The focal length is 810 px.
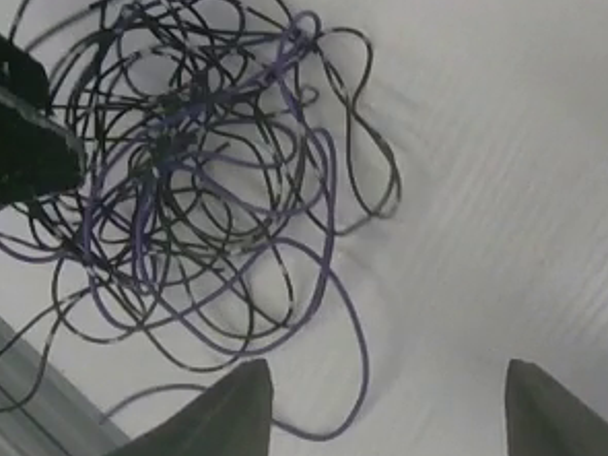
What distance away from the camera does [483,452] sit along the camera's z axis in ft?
0.745

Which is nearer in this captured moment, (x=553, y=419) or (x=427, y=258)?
(x=553, y=419)

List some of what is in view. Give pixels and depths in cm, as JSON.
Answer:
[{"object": "wad", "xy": [184, 184], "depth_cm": 28.6}]

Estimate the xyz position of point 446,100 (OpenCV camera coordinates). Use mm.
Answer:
(44, -39, 246)

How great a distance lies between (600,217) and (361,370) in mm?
86

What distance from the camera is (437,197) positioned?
0.243 metres

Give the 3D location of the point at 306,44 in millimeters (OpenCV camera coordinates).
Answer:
(1, -60, 270)

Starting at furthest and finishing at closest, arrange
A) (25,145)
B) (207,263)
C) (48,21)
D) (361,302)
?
(48,21) → (207,263) → (361,302) → (25,145)

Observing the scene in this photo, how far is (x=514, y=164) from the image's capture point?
233 millimetres

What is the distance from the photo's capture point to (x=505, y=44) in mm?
239

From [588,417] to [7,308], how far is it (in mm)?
267

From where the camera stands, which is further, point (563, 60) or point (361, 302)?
point (361, 302)

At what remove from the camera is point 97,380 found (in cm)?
30.0

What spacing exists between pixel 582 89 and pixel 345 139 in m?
0.075

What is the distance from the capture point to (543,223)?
0.744 ft

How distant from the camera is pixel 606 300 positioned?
21.5cm

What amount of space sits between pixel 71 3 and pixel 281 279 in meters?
0.143

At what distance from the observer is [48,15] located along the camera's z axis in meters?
0.330
